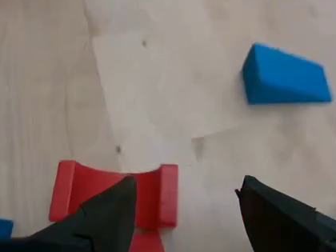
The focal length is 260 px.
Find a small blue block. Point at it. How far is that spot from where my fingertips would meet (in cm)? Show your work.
Where the fingertips would meet: pixel (193, 185), depth ≈ 10.9 cm
Small blue block: pixel (286, 74), depth ≈ 16.1 cm
Ahead = object depth - fingertip depth = 16.1 - 10.9 = 5.2 cm
Right of the fingertips ≈ 6.3 cm
Down from the fingertips ≈ -6.0 cm
Total distance = √(ahead² + right² + down²) = √(5.2² + 6.3² + (-6.0)²) = 10.1 cm
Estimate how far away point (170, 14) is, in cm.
20.3
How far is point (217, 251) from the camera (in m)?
0.141
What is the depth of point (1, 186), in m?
0.153
